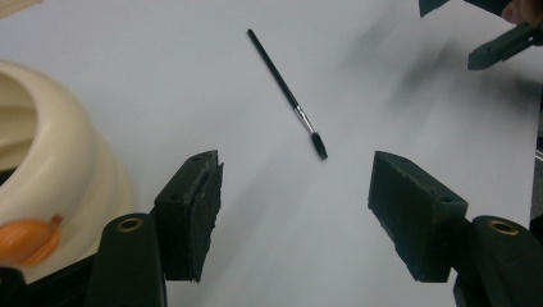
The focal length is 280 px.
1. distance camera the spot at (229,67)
That's 10.9 in.
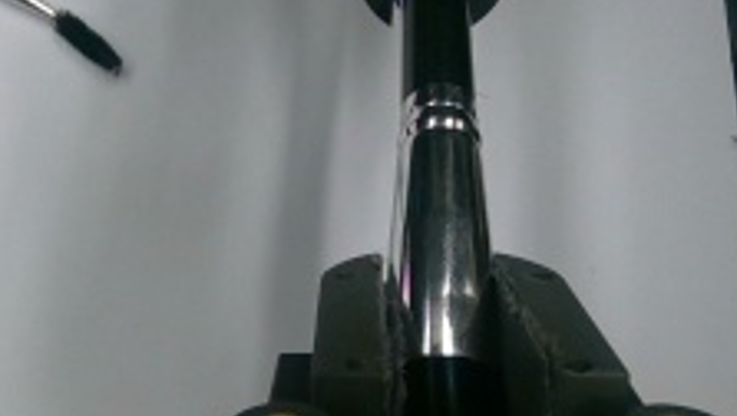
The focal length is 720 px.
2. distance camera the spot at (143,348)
That's 7.3 in.
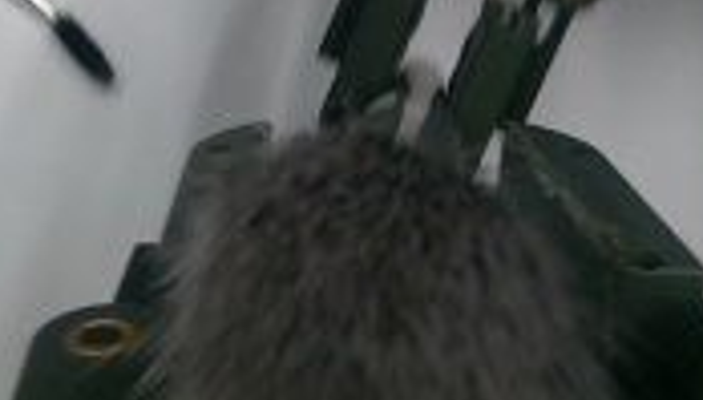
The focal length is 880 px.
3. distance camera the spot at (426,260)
That's 2.9 in.
